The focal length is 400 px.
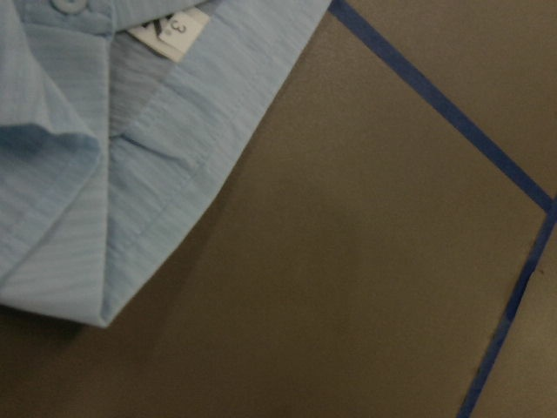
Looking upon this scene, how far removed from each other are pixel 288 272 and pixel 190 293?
0.04 metres

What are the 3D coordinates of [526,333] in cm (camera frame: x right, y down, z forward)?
(15.0, 7.7, 24.4)

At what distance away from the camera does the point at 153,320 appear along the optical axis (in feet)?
0.53

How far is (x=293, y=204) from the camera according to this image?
18.3cm

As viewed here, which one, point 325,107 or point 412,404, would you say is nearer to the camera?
point 325,107

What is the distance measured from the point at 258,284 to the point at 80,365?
7.5 cm

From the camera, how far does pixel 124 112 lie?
15.3cm

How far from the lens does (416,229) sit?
21.0 centimetres

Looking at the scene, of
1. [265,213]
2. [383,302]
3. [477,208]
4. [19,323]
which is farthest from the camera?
[477,208]

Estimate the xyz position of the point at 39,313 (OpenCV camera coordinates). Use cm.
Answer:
(-8.7, 3.9, 14.6)

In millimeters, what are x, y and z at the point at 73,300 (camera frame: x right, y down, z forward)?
(-69, 31, 135)

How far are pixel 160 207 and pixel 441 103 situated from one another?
155 millimetres

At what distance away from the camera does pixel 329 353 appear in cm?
19.2

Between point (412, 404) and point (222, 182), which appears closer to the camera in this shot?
point (222, 182)

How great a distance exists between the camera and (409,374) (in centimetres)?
21.0

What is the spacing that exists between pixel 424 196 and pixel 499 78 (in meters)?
0.09

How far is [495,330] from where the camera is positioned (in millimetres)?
234

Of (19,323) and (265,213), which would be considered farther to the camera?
(265,213)

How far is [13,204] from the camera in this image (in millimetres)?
137

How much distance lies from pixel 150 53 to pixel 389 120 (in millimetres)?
115

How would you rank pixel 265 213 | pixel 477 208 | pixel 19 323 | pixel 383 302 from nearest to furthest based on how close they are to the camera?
pixel 19 323 < pixel 265 213 < pixel 383 302 < pixel 477 208

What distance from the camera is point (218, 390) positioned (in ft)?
0.56

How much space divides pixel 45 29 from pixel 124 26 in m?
0.03
